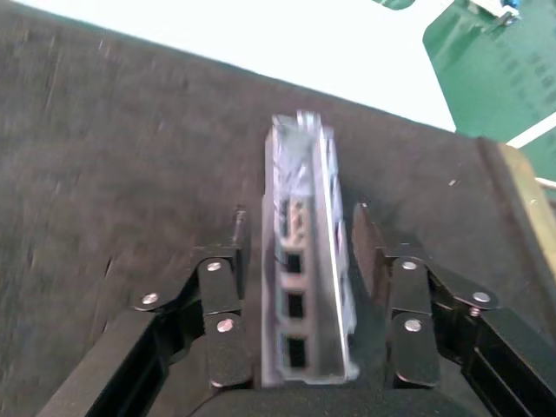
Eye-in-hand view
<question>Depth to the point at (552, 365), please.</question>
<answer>80 mm</answer>
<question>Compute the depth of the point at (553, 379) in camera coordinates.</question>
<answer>76 mm</answer>
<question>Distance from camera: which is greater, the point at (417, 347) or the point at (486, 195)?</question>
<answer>the point at (486, 195)</answer>
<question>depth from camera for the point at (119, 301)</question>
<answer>150 mm</answer>
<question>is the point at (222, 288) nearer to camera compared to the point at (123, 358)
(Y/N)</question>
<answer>N</answer>
